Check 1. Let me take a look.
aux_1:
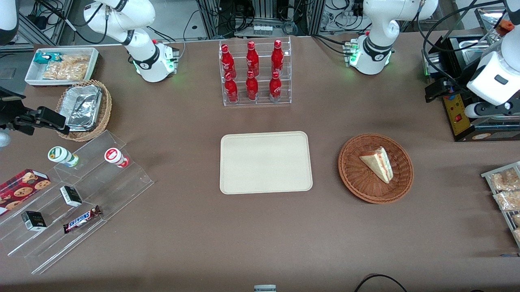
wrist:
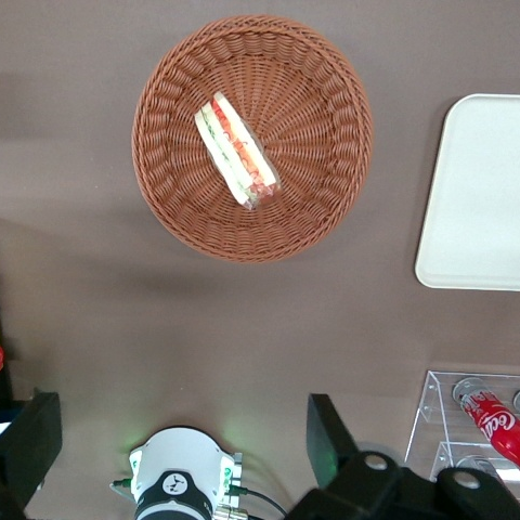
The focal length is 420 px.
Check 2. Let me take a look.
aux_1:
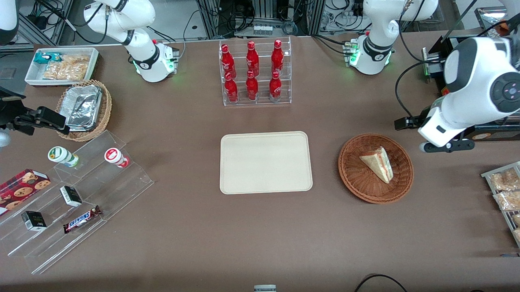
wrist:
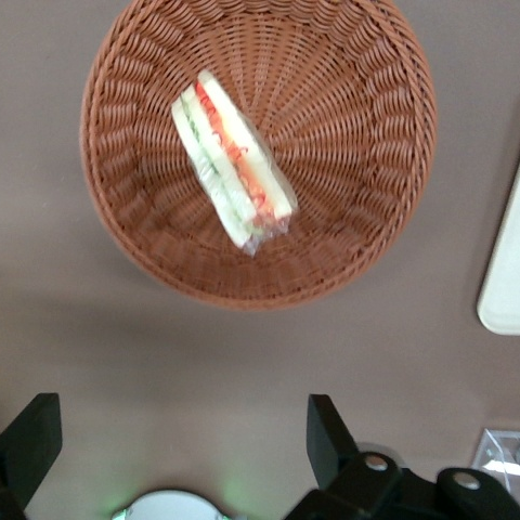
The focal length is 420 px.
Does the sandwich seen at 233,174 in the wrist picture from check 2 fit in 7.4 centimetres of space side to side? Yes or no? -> Yes
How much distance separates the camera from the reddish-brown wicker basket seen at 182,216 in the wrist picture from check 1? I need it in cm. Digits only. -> 56.6
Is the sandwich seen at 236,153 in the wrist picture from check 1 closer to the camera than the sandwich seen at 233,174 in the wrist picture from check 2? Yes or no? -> No
